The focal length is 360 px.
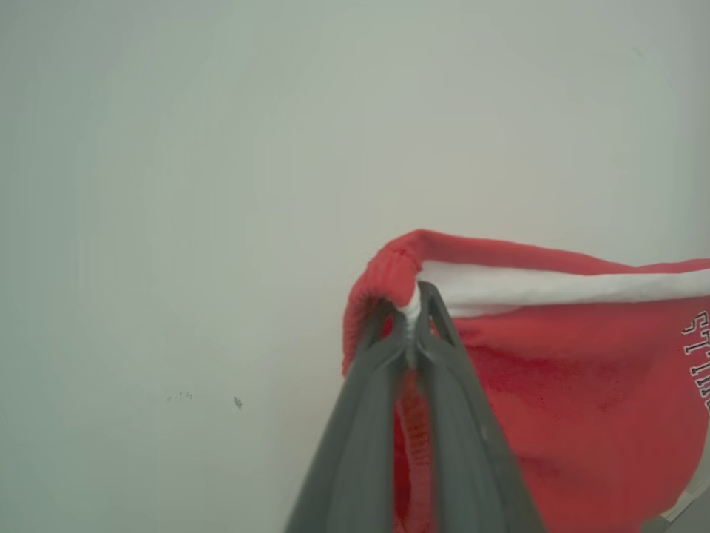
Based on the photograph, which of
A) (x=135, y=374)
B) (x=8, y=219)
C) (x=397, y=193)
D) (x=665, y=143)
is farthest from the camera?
(x=665, y=143)

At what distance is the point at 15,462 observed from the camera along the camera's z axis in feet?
0.703

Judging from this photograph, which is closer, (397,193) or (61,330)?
(61,330)

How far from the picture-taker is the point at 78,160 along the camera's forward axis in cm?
21.7

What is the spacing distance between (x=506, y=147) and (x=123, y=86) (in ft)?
1.032

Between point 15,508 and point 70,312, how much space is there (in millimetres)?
125

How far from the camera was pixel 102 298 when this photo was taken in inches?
8.91

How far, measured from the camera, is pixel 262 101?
25.6 centimetres

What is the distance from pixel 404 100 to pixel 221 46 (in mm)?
146

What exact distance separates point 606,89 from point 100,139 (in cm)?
46.7

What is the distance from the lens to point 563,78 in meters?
0.352

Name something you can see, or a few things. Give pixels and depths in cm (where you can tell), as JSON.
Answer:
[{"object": "garment", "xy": [586, 355]}, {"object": "pale wall", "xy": [143, 185], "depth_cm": 23.0}]

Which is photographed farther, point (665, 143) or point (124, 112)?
point (665, 143)

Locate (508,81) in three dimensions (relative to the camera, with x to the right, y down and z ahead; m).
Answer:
(0.150, -0.182, 0.340)

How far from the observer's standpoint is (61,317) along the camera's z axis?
219mm

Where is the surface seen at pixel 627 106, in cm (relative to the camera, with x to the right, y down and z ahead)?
(31.6, -18.8, 38.4)

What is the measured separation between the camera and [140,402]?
238 mm

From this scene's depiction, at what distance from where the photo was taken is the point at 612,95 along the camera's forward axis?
0.372 meters
